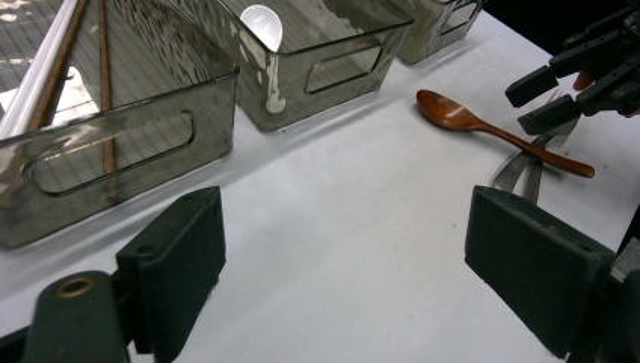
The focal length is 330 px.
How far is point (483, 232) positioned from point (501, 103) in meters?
0.363

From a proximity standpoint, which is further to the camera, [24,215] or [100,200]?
[100,200]

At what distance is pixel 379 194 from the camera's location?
0.878ft

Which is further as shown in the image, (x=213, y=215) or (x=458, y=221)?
(x=458, y=221)

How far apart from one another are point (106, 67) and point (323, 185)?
0.205m

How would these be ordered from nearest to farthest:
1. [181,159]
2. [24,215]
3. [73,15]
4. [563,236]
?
[563,236]
[24,215]
[181,159]
[73,15]

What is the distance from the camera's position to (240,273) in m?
0.205

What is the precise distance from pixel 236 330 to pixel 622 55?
0.365m

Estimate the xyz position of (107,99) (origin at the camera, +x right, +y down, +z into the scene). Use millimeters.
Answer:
(-164, -64, 252)

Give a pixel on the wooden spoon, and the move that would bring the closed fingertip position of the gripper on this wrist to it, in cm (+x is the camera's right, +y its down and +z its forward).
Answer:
(470, 123), offset (14.0, -6.6, 21.2)

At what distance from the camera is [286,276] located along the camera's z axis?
21.1 cm

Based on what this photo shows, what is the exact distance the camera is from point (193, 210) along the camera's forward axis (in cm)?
8.2

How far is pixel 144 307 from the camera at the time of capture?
0.212 feet

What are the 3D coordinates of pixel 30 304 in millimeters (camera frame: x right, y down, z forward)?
(-151, 64, 170)

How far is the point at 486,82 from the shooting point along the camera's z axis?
1.351ft

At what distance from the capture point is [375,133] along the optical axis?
1.008ft

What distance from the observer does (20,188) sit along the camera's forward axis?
154 millimetres

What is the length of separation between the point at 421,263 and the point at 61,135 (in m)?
0.228
